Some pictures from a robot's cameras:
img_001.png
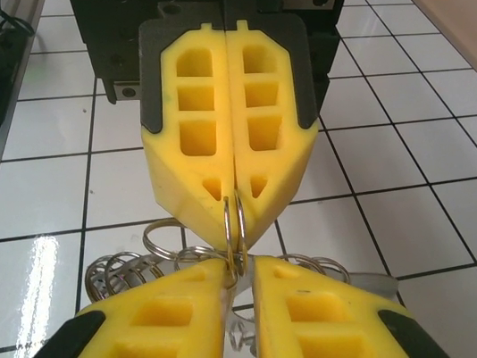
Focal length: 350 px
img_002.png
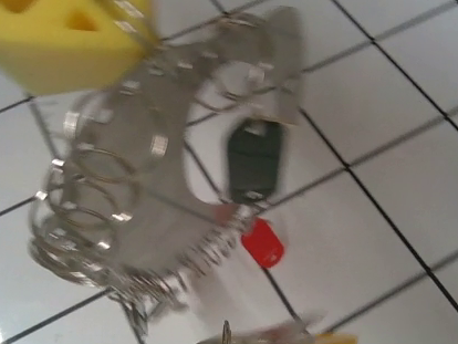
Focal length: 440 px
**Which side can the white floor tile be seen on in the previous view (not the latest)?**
left

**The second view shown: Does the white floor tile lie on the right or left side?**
right

